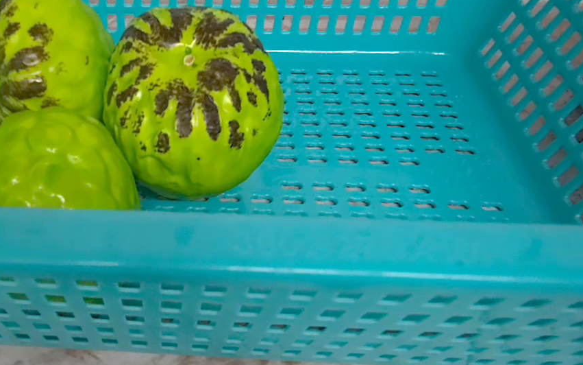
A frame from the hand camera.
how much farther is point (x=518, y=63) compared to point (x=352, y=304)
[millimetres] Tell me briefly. Looks like 167 millimetres.
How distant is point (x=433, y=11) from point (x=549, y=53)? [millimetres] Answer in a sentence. I get 67 millimetres.
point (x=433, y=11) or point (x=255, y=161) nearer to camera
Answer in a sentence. Point (x=255, y=161) is closer to the camera.
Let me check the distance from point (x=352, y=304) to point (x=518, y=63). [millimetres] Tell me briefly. About 206 millimetres apart.
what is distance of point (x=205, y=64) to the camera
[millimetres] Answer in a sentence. It's 176 millimetres away.
